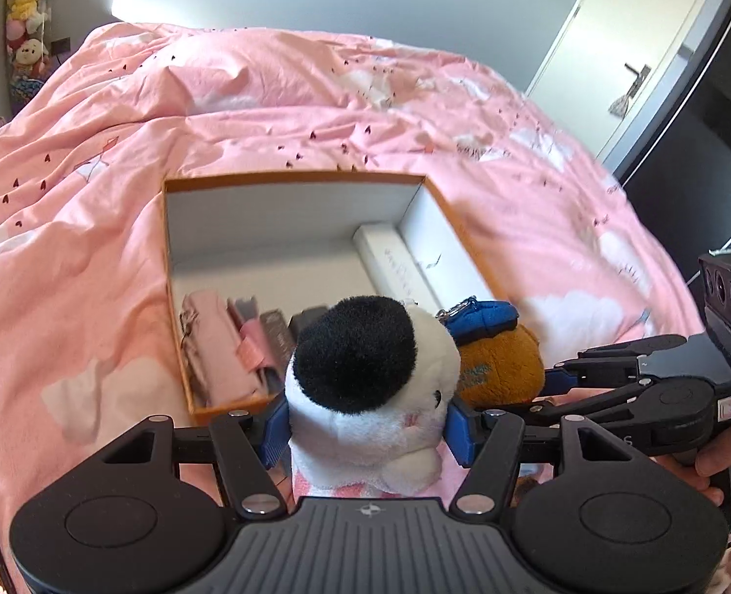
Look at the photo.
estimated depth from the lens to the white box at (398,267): 0.415 m
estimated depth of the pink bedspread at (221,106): 0.527 m
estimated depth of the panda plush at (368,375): 0.105 m
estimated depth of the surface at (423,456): 0.115 m
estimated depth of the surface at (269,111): 0.533 m
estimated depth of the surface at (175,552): 0.042 m
